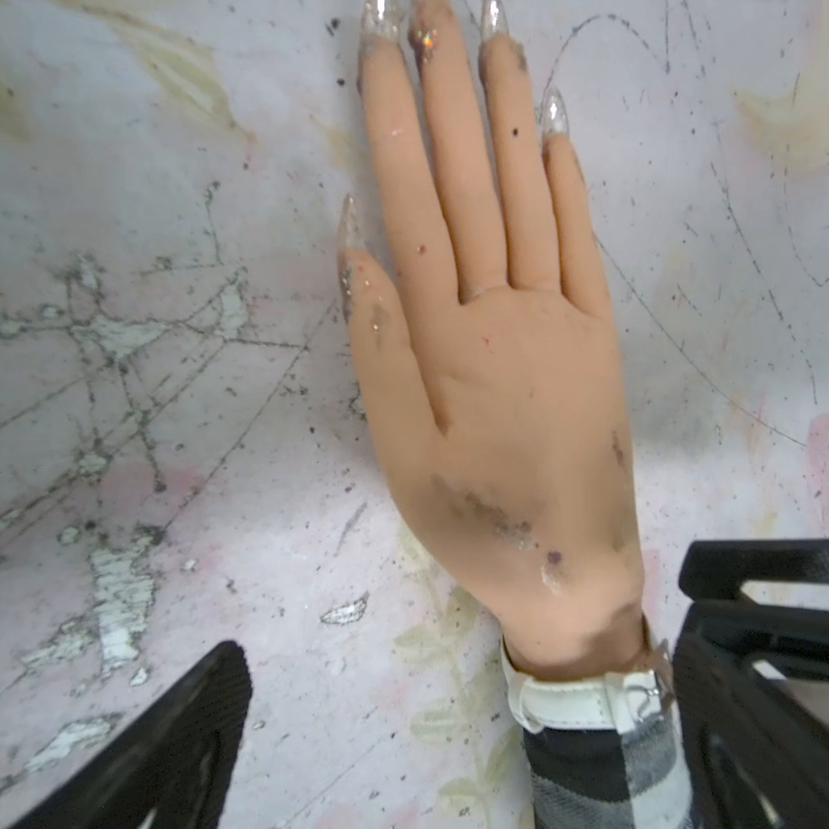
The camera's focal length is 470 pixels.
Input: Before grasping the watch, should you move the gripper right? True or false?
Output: true
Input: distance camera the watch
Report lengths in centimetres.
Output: around 14.0 centimetres
